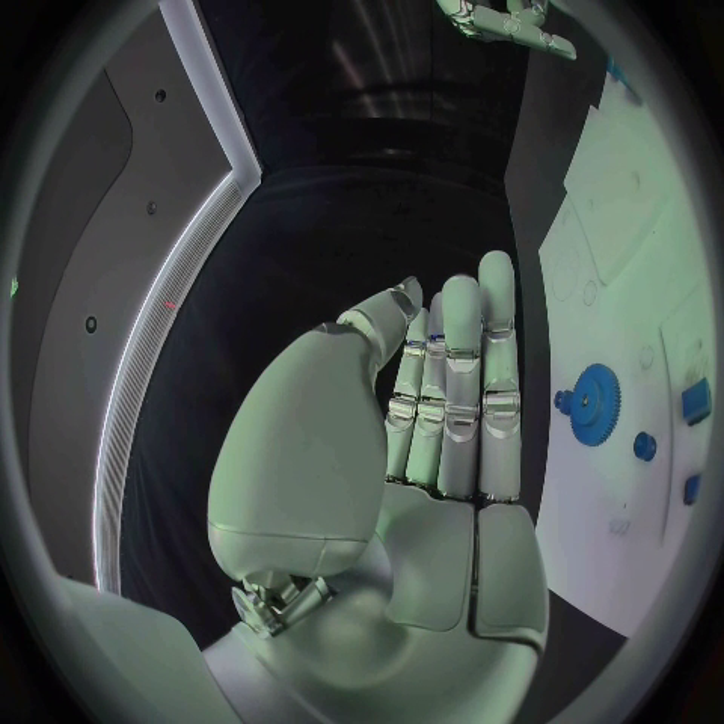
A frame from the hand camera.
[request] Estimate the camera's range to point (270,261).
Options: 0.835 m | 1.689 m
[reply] 0.835 m
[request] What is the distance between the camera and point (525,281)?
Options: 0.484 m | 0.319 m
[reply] 0.319 m
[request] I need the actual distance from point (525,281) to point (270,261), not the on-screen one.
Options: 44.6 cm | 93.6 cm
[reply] 93.6 cm
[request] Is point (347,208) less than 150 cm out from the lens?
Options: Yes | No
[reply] Yes
